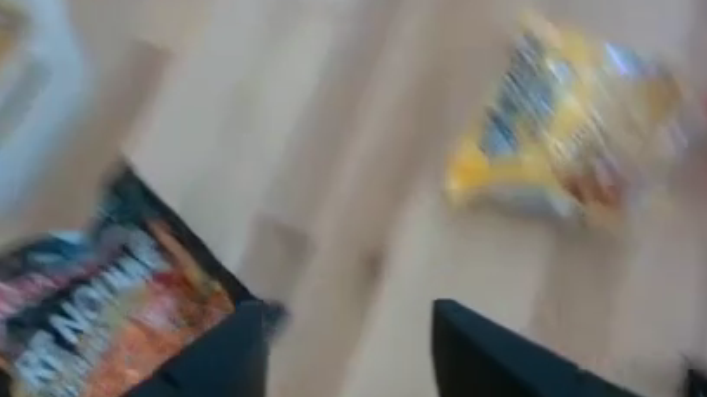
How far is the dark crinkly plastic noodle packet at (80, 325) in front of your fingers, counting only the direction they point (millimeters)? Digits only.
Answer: 134
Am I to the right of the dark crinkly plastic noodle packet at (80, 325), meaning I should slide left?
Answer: Yes
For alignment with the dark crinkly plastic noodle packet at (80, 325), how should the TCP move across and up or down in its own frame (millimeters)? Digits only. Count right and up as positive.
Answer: [-111, -76]
